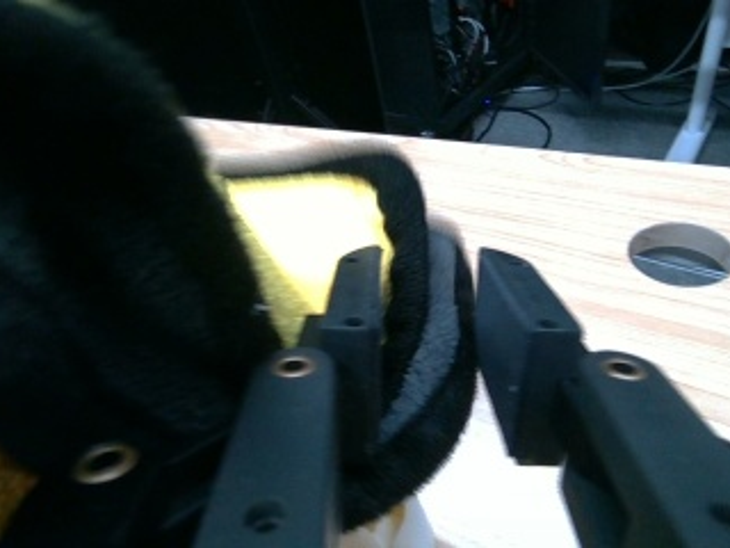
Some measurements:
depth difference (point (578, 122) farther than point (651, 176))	125 cm
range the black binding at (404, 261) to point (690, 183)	26 cm
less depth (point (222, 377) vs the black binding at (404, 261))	point (222, 377)
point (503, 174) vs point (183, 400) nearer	point (183, 400)
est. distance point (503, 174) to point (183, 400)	30 cm
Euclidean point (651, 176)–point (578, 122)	141 cm
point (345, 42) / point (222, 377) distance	148 cm
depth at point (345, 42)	140 cm
